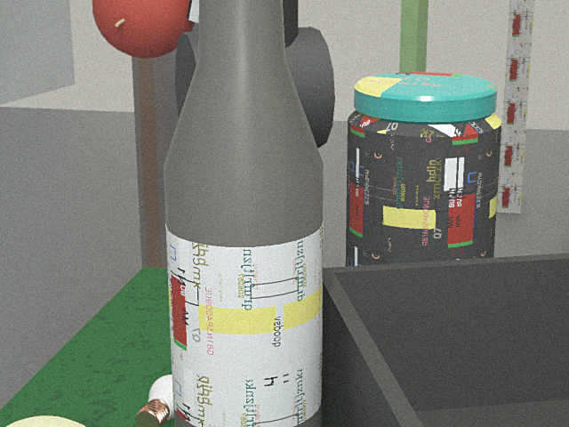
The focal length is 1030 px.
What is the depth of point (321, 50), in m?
0.455
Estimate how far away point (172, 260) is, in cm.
38.5
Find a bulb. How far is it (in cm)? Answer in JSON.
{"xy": [157, 404], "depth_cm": 46.4}
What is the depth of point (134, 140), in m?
4.667
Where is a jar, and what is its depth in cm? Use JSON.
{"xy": [421, 169], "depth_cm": 53.1}
